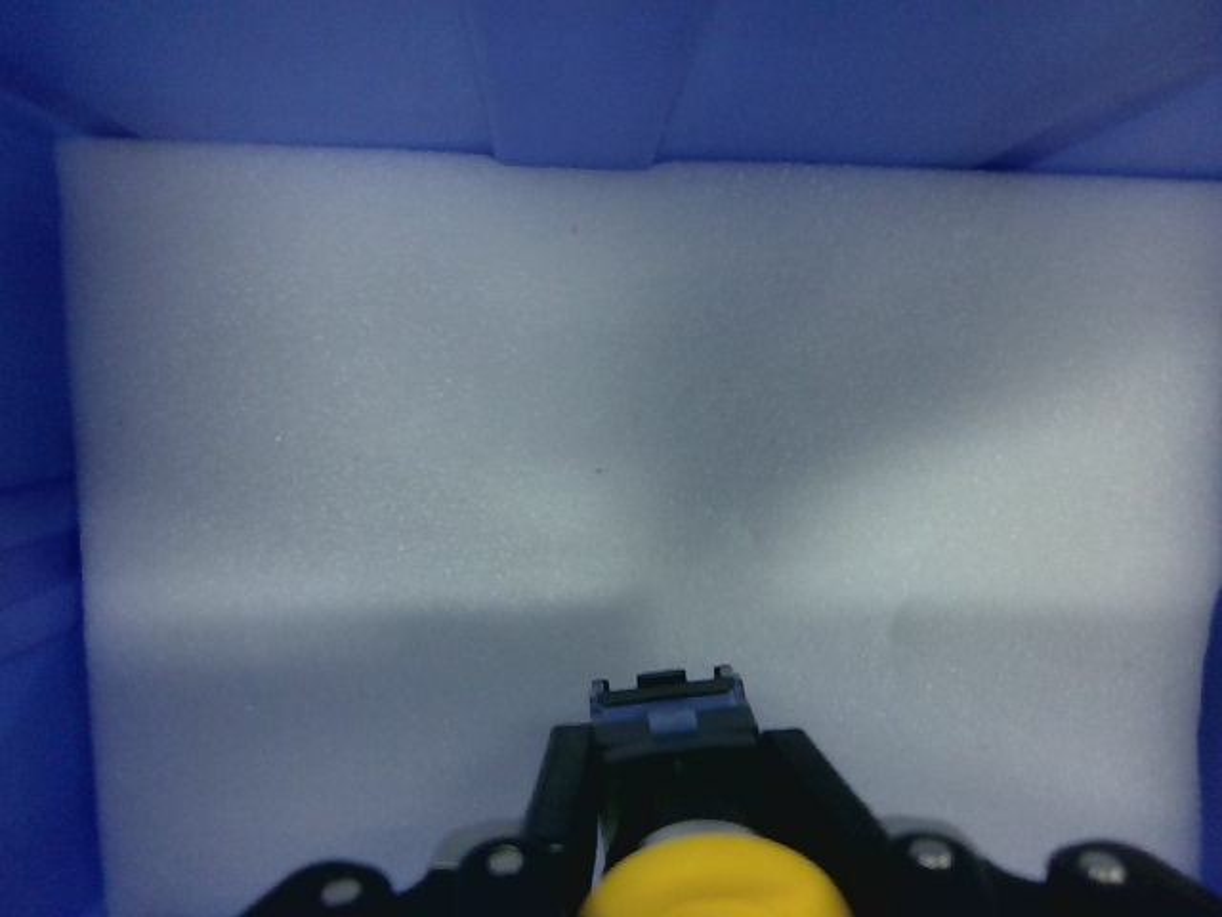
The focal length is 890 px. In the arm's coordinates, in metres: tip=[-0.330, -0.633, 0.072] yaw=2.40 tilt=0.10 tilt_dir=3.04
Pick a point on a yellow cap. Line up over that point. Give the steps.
Yellow cap: pixel (707, 874)
Going straight down, the gripper lands at: (652, 700)
Offset right in the picture ≈ -0.003 m
Offset up in the picture ≈ 0.009 m, after correcting for the viewing angle (in raw pixels, the point is below the landing spot)
Picture right, in the arm's axes = (cos(yaw), sin(yaw)) = (cos(2.40), sin(2.40)) = (-0.737, 0.675)
Picture up, in the arm's axes = (-sin(yaw), cos(yaw)) = (-0.675, -0.737)
Move = offset right × picture right + offset up × picture up = -0.003 × (-0.737, 0.675) + 0.009 × (-0.675, -0.737) = (-0.004, -0.009) m
Target = tip + move = (-0.330, -0.633) + (-0.004, -0.009) = (-0.334, -0.642) m
Length of the move = √((-0.004)² + (-0.009)²) = 0.010 m
Lined up before the move (within 0.02 m)? 0.010 < 0.02, so yes
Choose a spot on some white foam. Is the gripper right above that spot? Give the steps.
White foam: pixel (455, 438)
Going straight down, the gripper lands at: (652, 700)
Offset right in the picture ≈ -0.043 m
Offset up in the picture ≈ 0.061 m
Picture right, in the arm's axes = (cos(yaw), sin(yaw)) = (cos(2.40), sin(2.40)) = (-0.737, 0.675)
Picture up, in the arm's axes = (-sin(yaw), cos(yaw)) = (-0.675, -0.737)
Move = offset right × picture right + offset up × picture up = -0.043 × (-0.737, 0.675) + 0.061 × (-0.675, -0.737) = (-0.009, -0.074) m
Target = tip + move = (-0.330, -0.633) + (-0.009, -0.074) = (-0.339, -0.707) m
Length of the move = √((-0.009)² + (-0.074)²) = 0.075 m
Lined up (within 0.02 m)? 0.075 ≥ 0.02, so no
